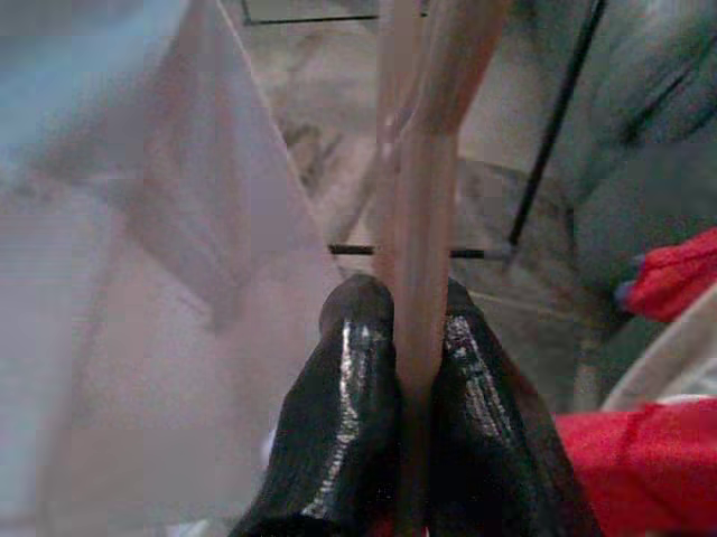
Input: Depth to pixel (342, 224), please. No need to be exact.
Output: 89 centimetres
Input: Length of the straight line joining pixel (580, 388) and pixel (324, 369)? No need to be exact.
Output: 88 centimetres
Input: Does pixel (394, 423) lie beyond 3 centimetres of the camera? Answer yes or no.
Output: yes
